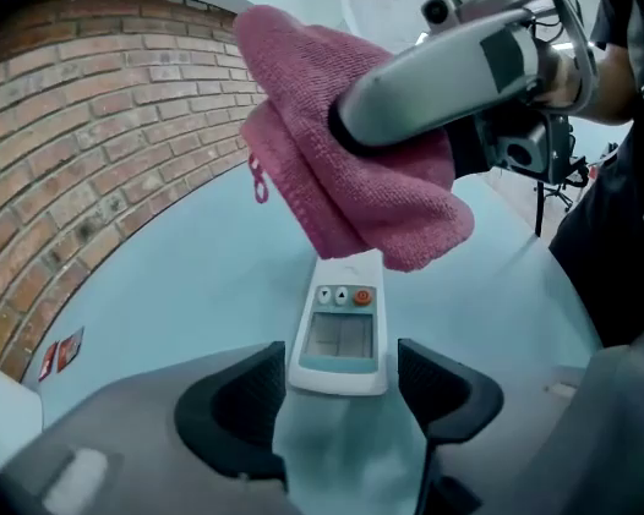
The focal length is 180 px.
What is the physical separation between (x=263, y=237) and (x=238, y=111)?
722 millimetres

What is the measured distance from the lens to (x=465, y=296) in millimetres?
129

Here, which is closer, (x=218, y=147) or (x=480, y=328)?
(x=480, y=328)

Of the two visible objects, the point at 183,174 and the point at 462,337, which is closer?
the point at 462,337

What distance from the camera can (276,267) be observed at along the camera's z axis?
0.191 meters

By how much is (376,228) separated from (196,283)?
20.3 centimetres

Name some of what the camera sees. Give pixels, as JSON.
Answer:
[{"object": "remote control", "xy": [338, 334]}]

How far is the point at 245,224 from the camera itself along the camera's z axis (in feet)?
0.897

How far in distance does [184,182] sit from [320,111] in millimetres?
605

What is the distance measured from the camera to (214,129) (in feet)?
1.736

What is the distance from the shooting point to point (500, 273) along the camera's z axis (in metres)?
0.136

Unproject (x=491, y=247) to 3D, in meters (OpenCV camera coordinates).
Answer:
(0.192, -0.010, 0.162)

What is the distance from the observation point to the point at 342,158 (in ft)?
0.227

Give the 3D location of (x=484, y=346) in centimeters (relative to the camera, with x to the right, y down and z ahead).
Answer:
(11.3, 6.5, 9.6)

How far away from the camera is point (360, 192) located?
72mm

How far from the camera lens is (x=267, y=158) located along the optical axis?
0.076m

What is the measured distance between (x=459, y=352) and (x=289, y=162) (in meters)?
0.153

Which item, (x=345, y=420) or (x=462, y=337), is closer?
(x=345, y=420)
